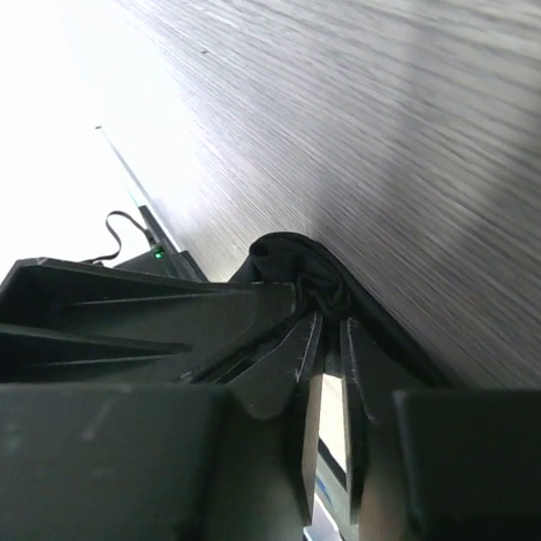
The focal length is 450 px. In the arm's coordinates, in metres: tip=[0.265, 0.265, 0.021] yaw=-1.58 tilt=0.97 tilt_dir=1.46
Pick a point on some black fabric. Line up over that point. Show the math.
Black fabric: at (282, 256)
Going straight down, the gripper lands at: (353, 306)
Gap right in the picture ~ -0.021 m
Gap up in the picture ~ 0.014 m
Picture right, in the arm's axes = (cos(yaw), sin(yaw)) = (cos(-1.58), sin(-1.58)) = (-0.009, -1.000)
Picture up, in the arm's axes = (-sin(yaw), cos(yaw)) = (1.000, -0.009)
Move = gap right * picture right + gap up * picture up = -0.021 * (-0.009, -1.000) + 0.014 * (1.000, -0.009) = (0.014, 0.021) m
Target = tip + move = (0.265, 0.265) + (0.014, 0.021) = (0.279, 0.286) m
Distance to move = sqrt(0.014**2 + 0.021**2) = 0.025 m
Lined up before moving (within 0.02 m)? 0.025 >= 0.02, so no
